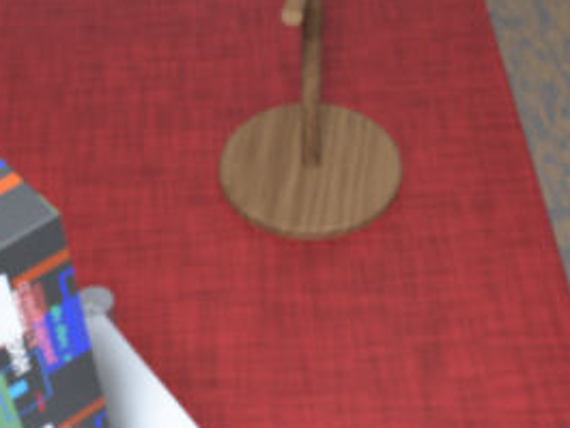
estimated 3D distance, the point at (353, 168) to the point at (84, 211) (cm): 20.9
which nearer the point at (84, 211) vs the point at (250, 16): point at (84, 211)
camera depth of the point at (302, 194) (cm): 89.0
the point at (336, 149) depth value (cm): 92.3
Euclidean distance the point at (46, 74) to the point at (250, 16) (cm): 18.8
the point at (46, 74) depth (from camera) (cm): 101.0
lens-to-point at (293, 123) distance (cm): 94.4
distance camera to the point at (353, 168) (cm): 90.9
